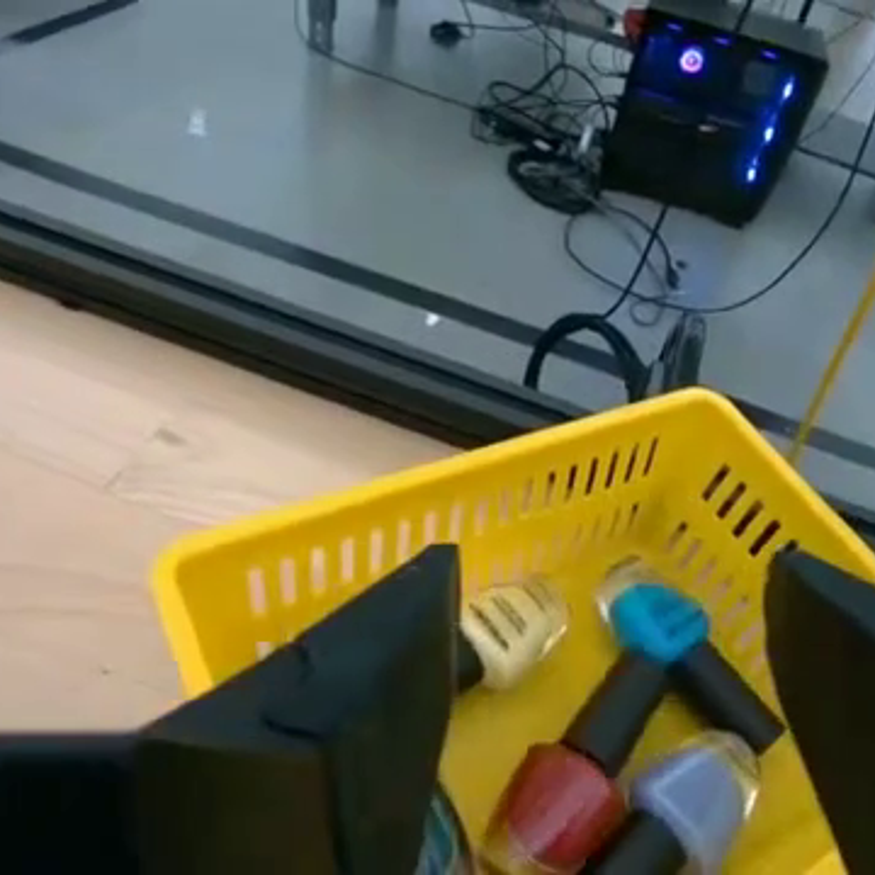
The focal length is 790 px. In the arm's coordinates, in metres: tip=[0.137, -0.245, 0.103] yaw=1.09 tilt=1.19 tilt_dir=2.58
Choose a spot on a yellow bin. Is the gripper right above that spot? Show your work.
Yellow bin: pixel (655, 482)
Where the gripper would land: (504, 832)
Gap right in the picture ~ 0.040 m
Gap up in the picture ~ 0.093 m
Picture right, in the arm's axes = (cos(yaw), sin(yaw)) = (cos(1.09), sin(1.09)) = (0.462, 0.887)
Picture up, in the arm's axes = (-sin(yaw), cos(yaw)) = (-0.887, 0.462)
Move = gap right * picture right + gap up * picture up = 0.040 * (0.462, 0.887) + 0.093 * (-0.887, 0.462) = (-0.064, 0.078) m
Target = tip + move = (0.137, -0.245) + (-0.064, 0.078) = (0.073, -0.167) m
Length of the move = sqrt((-0.064)**2 + 0.078**2) = 0.101 m
Lined up (within 0.02 m)? 0.101 >= 0.02, so no
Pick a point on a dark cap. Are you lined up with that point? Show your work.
Dark cap: pixel (606, 730)
Where the gripper would land: (504, 832)
Gap right in the picture ~ 0.024 m
Gap up in the picture ~ 0.024 m
Picture right, in the arm's axes = (cos(yaw), sin(yaw)) = (cos(1.09), sin(1.09)) = (0.462, 0.887)
Picture up, in the arm's axes = (-sin(yaw), cos(yaw)) = (-0.887, 0.462)
Move = gap right * picture right + gap up * picture up = 0.024 * (0.462, 0.887) + 0.024 * (-0.887, 0.462) = (-0.010, 0.032) m
Target = tip + move = (0.137, -0.245) + (-0.010, 0.032) = (0.127, -0.213) m
Length of the move = sqrt((-0.010)**2 + 0.032**2) = 0.034 m
Lined up (within 0.02 m)? 0.034 >= 0.02, so no
